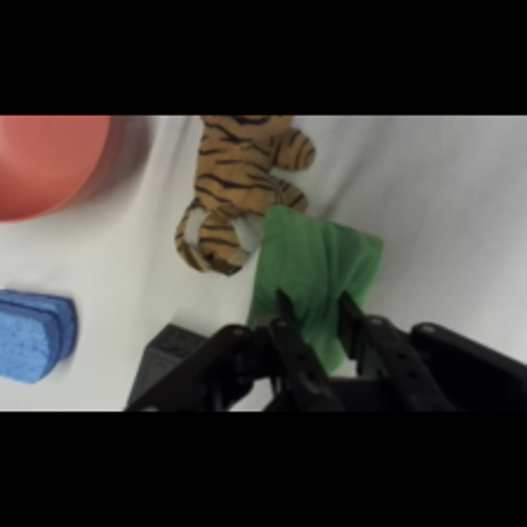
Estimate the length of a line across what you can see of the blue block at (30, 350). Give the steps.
Physical span ~ 6.4 cm
Edge pixels: (30, 309), (30, 382)
Span in pixels = 382 - 309 = 73 px
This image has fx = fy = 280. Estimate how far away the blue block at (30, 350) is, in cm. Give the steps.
Depth = focal length * physical span / span in pixels = 280 * 6.4 / 73 = 24.5 cm
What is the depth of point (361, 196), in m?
0.245
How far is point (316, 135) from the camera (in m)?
0.240
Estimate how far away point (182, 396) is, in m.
0.080
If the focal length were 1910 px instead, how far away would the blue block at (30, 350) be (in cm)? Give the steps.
Depth = focal length * physical span / span in pixels = 1910 * 6.4 / 73 = 167.5 cm
